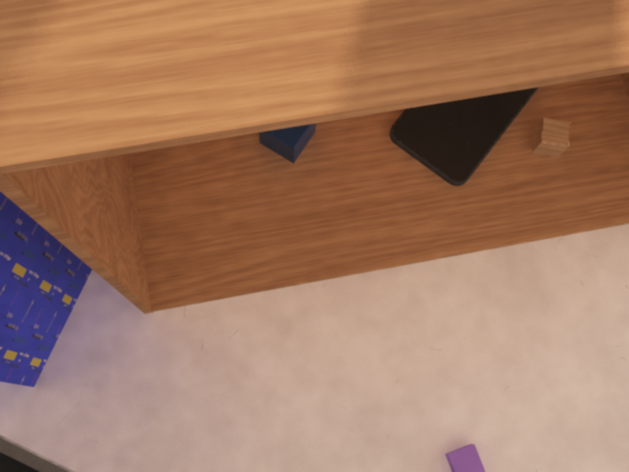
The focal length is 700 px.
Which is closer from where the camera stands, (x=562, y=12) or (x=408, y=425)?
(x=562, y=12)

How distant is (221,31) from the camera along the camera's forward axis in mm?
263

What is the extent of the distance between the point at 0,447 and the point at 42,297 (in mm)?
923

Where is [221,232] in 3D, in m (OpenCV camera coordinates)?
(-0.075, -0.003, 0.561)

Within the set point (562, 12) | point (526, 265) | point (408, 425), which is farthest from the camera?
point (526, 265)

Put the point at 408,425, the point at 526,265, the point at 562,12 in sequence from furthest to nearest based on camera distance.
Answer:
the point at 526,265 > the point at 408,425 > the point at 562,12

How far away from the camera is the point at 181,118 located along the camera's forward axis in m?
0.25

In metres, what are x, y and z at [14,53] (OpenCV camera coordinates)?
(-0.110, -0.067, 0.256)

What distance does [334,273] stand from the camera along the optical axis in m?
0.56

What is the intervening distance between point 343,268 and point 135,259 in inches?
6.37

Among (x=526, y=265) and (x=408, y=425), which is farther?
(x=526, y=265)

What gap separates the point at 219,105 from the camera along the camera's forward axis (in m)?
0.26

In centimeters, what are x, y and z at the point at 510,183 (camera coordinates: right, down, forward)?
(16.4, -4.4, 58.5)

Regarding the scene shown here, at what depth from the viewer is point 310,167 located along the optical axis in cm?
57.9

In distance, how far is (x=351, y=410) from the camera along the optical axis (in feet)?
1.76

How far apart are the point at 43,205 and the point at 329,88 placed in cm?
13.2

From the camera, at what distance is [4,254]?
0.40 m

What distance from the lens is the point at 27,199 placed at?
10.87 inches

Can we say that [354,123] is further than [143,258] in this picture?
Yes

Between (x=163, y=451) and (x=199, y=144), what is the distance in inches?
9.65

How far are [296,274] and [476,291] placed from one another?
147 millimetres

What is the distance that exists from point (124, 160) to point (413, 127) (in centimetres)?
23.7

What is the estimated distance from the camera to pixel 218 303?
0.55 m
